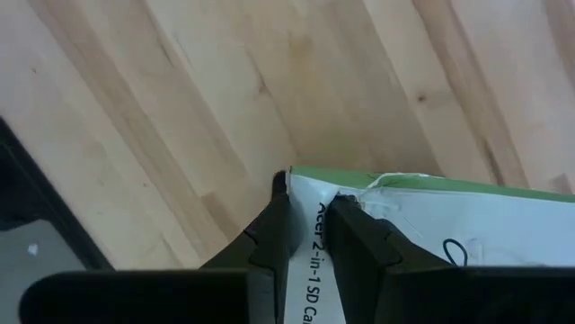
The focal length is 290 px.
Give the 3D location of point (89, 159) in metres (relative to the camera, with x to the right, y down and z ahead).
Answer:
(-0.154, 0.000, 0.228)

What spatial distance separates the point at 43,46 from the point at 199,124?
12.5 centimetres

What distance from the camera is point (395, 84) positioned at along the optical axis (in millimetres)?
215

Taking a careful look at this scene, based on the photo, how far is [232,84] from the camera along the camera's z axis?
216 millimetres

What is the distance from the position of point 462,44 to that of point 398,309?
0.715ft

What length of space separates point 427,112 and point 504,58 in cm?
6.6

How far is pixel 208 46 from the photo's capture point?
211 mm

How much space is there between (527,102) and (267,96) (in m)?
0.195

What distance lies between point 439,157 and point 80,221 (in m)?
0.292

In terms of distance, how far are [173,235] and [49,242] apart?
0.105m

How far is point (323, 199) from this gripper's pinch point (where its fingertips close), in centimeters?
1.6

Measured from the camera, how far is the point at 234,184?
0.757 ft

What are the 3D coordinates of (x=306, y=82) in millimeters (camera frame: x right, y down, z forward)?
(15, -57, 215)

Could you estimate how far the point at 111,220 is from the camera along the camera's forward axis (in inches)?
9.33

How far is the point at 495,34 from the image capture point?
0.208 meters

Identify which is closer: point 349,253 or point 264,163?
point 349,253

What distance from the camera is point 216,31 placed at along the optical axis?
0.686 feet

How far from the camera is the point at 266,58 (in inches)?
8.36

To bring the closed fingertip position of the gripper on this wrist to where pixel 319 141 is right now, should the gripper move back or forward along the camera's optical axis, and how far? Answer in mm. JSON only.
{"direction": "forward", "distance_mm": 114}

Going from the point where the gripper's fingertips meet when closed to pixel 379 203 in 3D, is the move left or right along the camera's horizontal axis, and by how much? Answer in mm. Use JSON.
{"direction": "right", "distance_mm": 22}

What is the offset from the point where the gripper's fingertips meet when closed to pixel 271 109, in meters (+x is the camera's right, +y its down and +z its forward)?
(-0.021, -0.056, 0.110)

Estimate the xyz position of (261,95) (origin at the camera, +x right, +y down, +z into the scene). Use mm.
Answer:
(-18, -47, 217)

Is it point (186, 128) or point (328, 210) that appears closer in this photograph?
point (328, 210)

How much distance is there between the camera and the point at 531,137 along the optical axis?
222 millimetres

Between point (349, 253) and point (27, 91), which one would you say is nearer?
point (349, 253)
